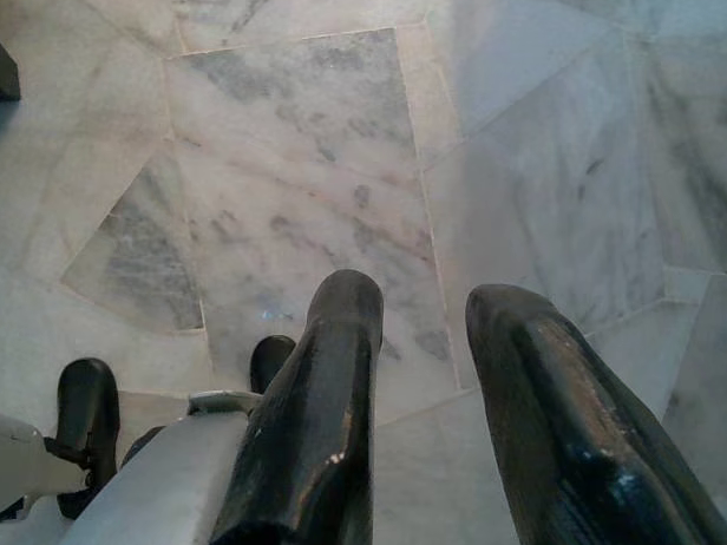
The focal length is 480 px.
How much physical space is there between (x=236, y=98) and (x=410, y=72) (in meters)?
0.235

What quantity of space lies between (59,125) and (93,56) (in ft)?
0.333

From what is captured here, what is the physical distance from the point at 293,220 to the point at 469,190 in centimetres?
24.1

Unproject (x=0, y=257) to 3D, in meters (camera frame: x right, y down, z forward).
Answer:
(-0.467, -0.019, 0.612)

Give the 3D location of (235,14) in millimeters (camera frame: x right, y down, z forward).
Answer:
(-170, -343, 634)

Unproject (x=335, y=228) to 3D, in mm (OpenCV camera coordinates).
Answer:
(-37, -59, 640)

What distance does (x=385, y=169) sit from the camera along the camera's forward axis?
644 mm

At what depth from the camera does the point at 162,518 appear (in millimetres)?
145

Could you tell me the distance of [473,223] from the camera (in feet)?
2.151

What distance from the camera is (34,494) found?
420 mm

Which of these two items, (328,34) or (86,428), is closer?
(86,428)

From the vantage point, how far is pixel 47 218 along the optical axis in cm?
61.7

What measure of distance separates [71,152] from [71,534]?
0.596m

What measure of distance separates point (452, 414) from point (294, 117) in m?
0.451

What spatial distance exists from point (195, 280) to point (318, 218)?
18.0 centimetres

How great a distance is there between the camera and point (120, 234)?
622 mm

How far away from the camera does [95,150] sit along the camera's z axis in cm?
62.1

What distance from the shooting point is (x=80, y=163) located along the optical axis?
2.034ft

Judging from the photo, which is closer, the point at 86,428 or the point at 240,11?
the point at 86,428

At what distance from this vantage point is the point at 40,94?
618 millimetres
